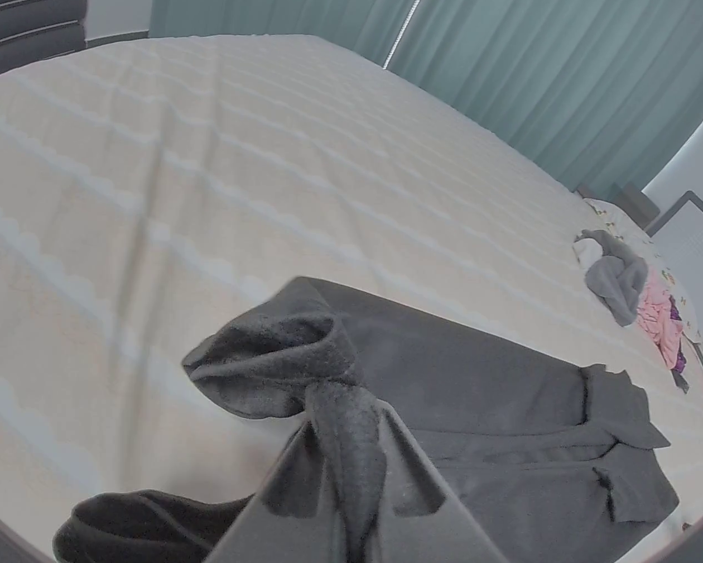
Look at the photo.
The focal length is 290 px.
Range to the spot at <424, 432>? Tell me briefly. The depth is 16.4 centimetres.
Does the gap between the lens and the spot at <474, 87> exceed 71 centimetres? yes
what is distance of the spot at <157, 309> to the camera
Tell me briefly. 15.4 centimetres or so.
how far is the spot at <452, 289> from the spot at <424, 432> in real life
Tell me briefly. Roughly 15.7 centimetres in a straight line.
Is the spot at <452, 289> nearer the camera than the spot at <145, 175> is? no
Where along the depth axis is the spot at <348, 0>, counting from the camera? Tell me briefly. 105.4 centimetres or so.
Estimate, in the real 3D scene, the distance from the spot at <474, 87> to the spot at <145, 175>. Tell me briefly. It's about 156.5 centimetres.
